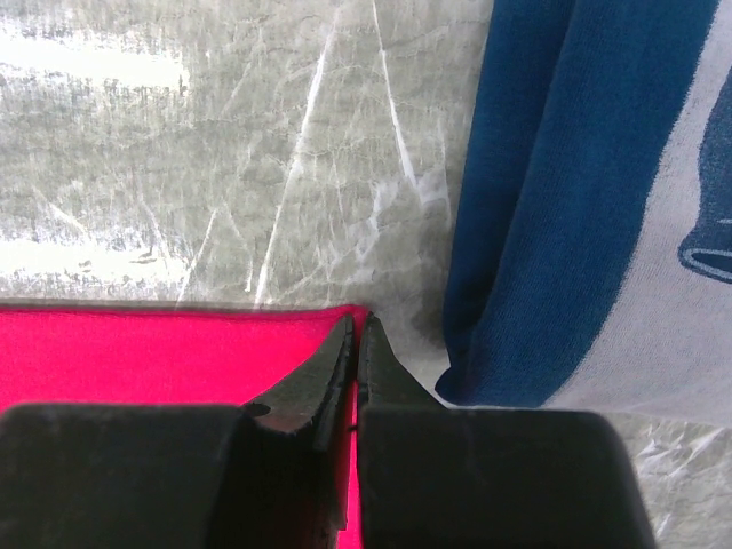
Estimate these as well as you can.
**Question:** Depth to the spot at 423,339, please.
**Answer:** approximately 15.8 cm

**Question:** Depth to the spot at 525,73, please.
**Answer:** approximately 11.3 cm

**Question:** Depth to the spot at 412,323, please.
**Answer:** approximately 15.5 cm

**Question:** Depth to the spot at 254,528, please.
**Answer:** approximately 4.0 cm

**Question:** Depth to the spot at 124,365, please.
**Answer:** approximately 14.5 cm

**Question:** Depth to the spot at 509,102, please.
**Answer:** approximately 11.7 cm

